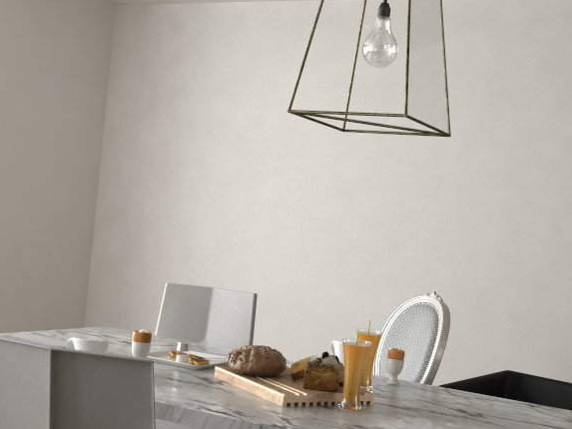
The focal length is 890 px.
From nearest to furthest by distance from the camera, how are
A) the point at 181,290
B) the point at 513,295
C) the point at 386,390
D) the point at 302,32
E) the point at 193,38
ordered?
1. the point at 386,390
2. the point at 181,290
3. the point at 513,295
4. the point at 302,32
5. the point at 193,38

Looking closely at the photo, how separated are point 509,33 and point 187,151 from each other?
216 cm

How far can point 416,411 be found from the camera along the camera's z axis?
2116mm

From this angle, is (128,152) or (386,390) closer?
(386,390)

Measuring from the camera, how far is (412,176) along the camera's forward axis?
16.4 ft

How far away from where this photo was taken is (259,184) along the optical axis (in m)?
5.48

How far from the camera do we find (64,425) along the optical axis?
1.59 metres

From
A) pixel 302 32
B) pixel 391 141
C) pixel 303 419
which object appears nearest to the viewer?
pixel 303 419

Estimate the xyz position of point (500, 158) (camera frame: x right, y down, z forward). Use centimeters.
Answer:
(116, -30, 475)

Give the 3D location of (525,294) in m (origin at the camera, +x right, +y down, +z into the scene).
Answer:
(1.27, 0.43, 4.63)

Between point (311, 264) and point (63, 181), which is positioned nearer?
point (311, 264)

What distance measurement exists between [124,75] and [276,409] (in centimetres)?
442

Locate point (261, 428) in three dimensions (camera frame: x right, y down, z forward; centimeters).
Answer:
(-5, 44, 181)

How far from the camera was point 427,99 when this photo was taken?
6.90 ft

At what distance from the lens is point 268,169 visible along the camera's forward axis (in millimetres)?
5457

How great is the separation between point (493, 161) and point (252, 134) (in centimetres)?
155

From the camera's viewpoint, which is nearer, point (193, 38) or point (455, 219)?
point (455, 219)

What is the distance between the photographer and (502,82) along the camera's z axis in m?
4.77

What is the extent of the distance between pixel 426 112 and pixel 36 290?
4.13 m

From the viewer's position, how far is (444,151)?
490 centimetres

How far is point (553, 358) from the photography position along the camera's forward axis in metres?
4.53

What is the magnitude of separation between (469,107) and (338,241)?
3.53 feet

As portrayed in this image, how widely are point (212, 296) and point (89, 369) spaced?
5.96 feet
